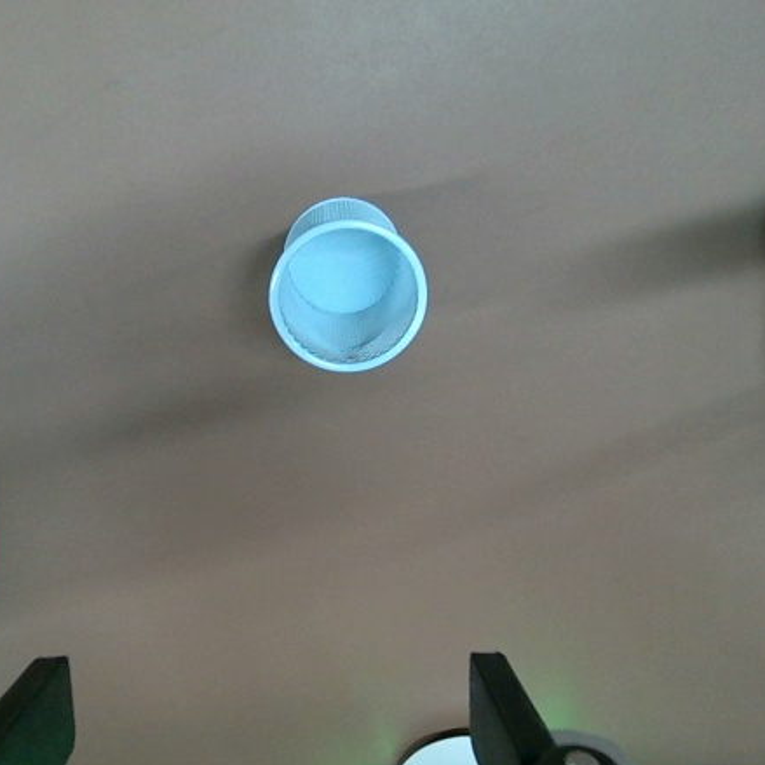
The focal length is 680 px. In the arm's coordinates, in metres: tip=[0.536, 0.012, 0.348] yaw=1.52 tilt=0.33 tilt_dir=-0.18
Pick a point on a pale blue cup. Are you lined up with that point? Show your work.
Pale blue cup: pixel (349, 288)
Going straight down, the gripper lands at: (315, 297)
Gap right in the image ≈ 0.024 m
Gap up in the image ≈ 0.006 m
Image right, in the arm's axes = (cos(yaw), sin(yaw)) = (cos(1.52), sin(1.52)) = (0.051, 0.999)
Image up, in the arm's axes = (-sin(yaw), cos(yaw)) = (-0.999, 0.051)
Move = gap right × image right + gap up × image up = 0.024 × (0.051, 0.999) + 0.006 × (-0.999, 0.051) = (-0.005, 0.024) m
New position = tip + move = (0.536, 0.012) + (-0.005, 0.024) = (0.531, 0.036) m
Distance to move = √((-0.005)² + 0.024²) = 0.025 m
Lined up (within 0.02 m)? 0.025 ≥ 0.02, so no
